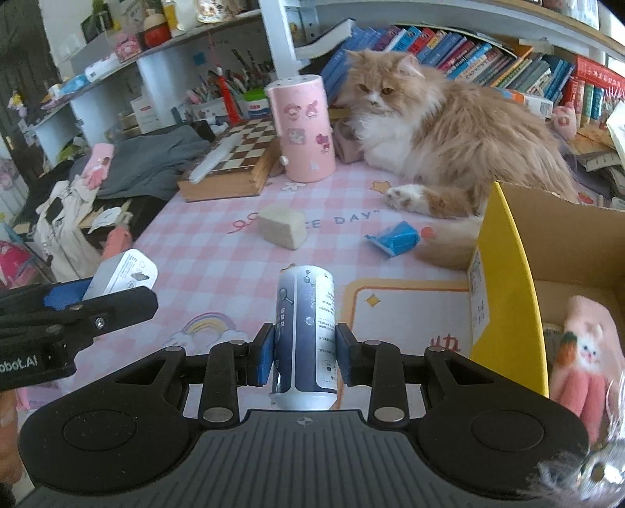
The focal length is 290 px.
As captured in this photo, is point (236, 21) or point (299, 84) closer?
point (299, 84)

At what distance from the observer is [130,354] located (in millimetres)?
283

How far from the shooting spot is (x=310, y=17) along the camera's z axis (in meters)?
0.58

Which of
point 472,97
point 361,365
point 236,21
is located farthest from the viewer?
point 236,21

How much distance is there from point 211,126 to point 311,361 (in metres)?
0.75

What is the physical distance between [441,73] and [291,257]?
0.40 meters

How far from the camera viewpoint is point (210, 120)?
2.324 ft

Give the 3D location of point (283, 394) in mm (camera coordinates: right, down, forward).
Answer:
(-7, 52, 106)

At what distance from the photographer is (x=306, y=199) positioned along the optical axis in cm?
42.5

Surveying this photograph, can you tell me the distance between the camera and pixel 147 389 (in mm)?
61

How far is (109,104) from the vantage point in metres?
0.83

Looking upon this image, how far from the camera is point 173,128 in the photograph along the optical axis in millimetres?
632

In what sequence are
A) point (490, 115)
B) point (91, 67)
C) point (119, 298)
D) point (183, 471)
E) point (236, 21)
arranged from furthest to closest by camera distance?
point (91, 67) → point (236, 21) → point (490, 115) → point (119, 298) → point (183, 471)

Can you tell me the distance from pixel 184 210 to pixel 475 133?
0.47m

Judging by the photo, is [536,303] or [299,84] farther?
[299,84]

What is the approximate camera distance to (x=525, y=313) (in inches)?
5.04

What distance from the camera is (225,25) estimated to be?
0.54 metres

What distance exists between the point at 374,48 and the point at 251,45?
404mm

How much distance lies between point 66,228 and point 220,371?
70.8 centimetres

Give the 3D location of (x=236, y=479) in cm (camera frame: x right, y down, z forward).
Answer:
(-1.1, 3.8, 3.9)

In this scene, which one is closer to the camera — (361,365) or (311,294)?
(361,365)

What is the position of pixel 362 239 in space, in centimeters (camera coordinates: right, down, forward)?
(7.2, -2.5, 34.7)

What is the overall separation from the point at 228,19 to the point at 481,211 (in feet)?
1.96
